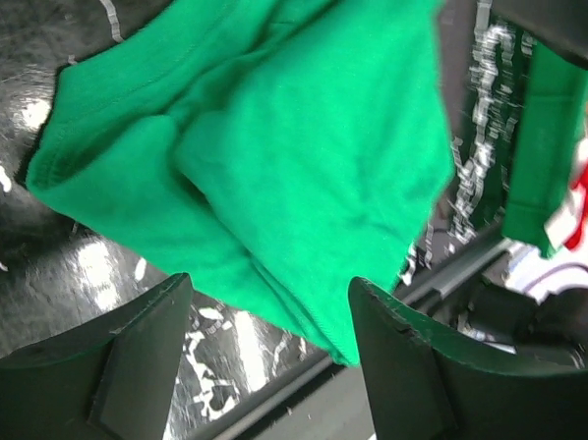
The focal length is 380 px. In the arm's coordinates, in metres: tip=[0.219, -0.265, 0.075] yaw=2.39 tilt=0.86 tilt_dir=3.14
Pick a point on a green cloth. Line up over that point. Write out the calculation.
Green cloth: pixel (257, 144)
Where the gripper would land: (197, 250)
Offset right in the picture ≈ 0.024 m
Offset up in the picture ≈ 0.052 m
Picture right, in the arm's axes = (cos(yaw), sin(yaw)) = (cos(2.39), sin(2.39)) = (-0.731, 0.683)
Picture up, in the arm's axes = (-sin(yaw), cos(yaw)) = (-0.683, -0.731)
Move = offset right · picture right + offset up · picture up = 0.024 · (-0.731, 0.683) + 0.052 · (-0.683, -0.731) = (-0.053, -0.022) m
Target = tip + move = (0.219, -0.265) + (-0.053, -0.022) = (0.166, -0.287) m
Distance to move = √((-0.053)² + (-0.022)²) = 0.057 m
Lined up before moving (within 0.02 m)? 0.057 ≥ 0.02, so no
